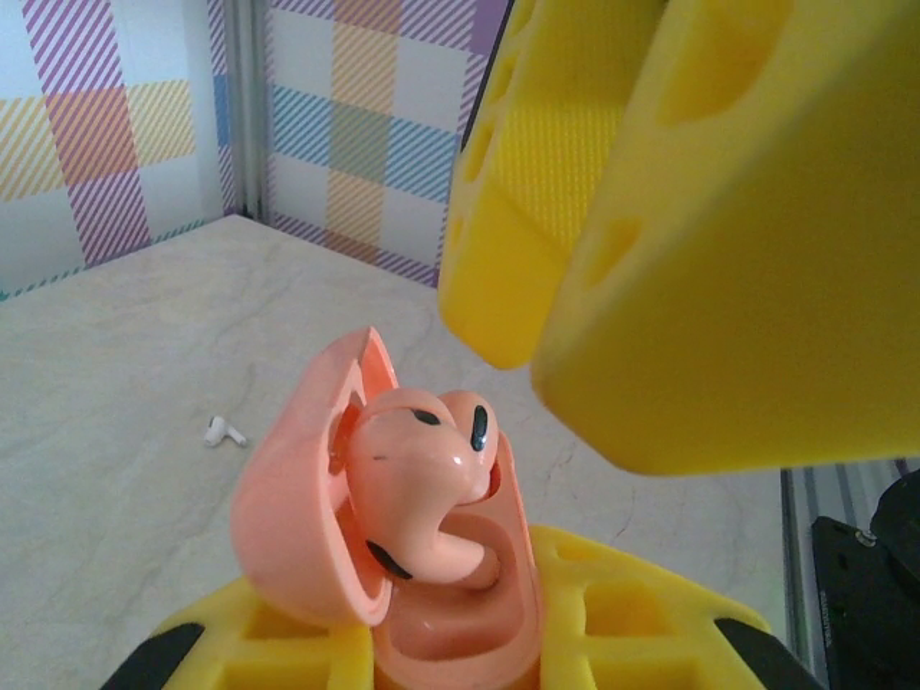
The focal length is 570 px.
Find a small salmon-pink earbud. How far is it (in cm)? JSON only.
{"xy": [420, 460], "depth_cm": 5.8}
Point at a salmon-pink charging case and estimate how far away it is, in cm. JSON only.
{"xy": [442, 636], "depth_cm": 6.7}
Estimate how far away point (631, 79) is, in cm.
7.9
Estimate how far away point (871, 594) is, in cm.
36.2
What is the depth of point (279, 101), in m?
0.743
